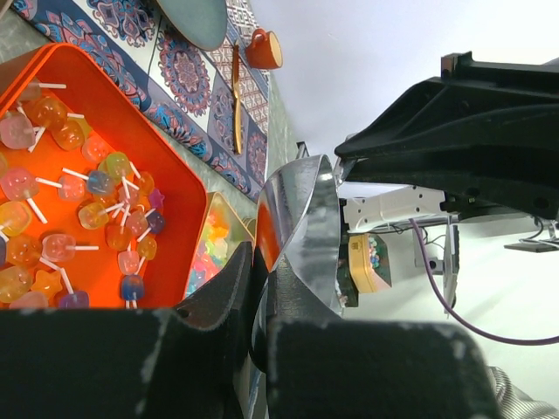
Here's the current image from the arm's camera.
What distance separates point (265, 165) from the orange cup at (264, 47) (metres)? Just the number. 0.210
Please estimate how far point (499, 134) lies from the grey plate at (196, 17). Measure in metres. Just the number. 0.425
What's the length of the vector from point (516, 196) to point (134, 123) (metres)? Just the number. 0.275
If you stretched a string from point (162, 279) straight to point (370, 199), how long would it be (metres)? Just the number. 0.401
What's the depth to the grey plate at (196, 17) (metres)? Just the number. 0.458
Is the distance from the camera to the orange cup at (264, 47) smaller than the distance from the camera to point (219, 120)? no
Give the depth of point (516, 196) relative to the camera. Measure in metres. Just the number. 0.187
